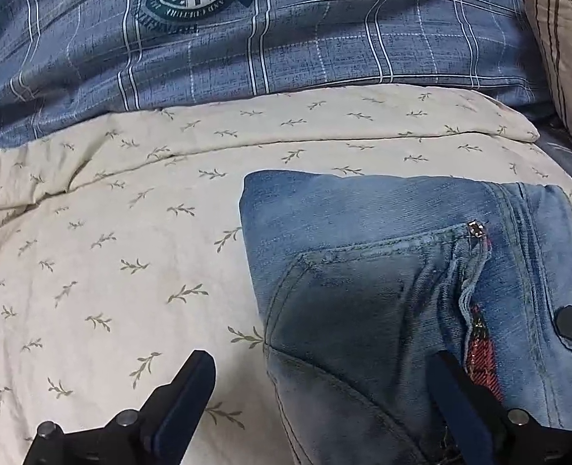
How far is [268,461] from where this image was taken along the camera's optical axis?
0.125m

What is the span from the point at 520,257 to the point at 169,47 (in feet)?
1.275

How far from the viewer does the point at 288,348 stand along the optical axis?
122mm

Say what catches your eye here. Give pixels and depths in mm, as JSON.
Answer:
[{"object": "folded jeans", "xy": [397, 328], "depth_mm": 114}, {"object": "bed", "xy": [69, 278], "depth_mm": 204}]

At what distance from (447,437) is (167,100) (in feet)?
1.319

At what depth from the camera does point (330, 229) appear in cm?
14.7

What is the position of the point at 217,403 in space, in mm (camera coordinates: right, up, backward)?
(-39, -90, -145)

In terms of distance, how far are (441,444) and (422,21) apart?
486mm

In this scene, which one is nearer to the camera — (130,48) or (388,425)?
(388,425)

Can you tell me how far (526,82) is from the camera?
381 millimetres

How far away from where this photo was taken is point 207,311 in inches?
7.09

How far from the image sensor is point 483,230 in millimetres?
134

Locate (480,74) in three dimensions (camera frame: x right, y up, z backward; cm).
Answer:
(29.0, 26.1, -36.9)

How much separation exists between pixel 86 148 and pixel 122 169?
78 millimetres

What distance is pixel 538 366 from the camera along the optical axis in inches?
3.82

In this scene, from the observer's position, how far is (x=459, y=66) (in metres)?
0.352

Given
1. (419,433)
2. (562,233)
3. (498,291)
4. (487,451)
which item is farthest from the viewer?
(562,233)

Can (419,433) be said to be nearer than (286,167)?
Yes
